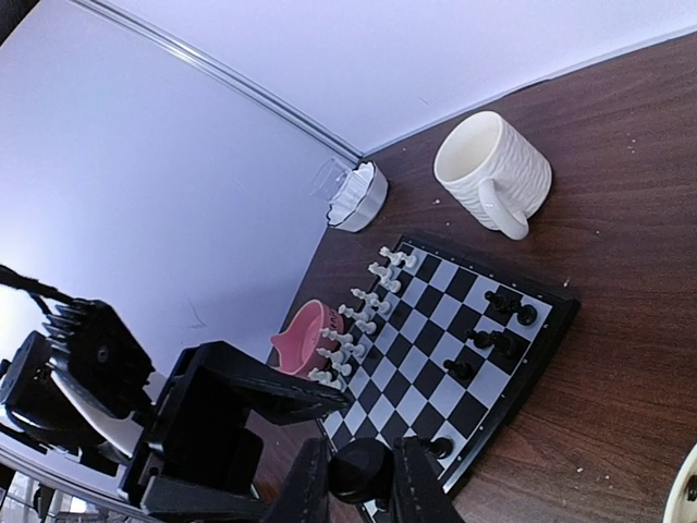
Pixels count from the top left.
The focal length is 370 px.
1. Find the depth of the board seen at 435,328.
363 mm
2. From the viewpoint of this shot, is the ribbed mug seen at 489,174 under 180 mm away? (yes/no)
no
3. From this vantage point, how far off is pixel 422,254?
444 mm
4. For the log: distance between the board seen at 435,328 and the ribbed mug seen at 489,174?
160 mm
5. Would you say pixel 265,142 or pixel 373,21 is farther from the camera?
pixel 265,142
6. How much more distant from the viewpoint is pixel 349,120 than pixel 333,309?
207 mm
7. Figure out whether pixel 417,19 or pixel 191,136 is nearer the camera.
pixel 417,19
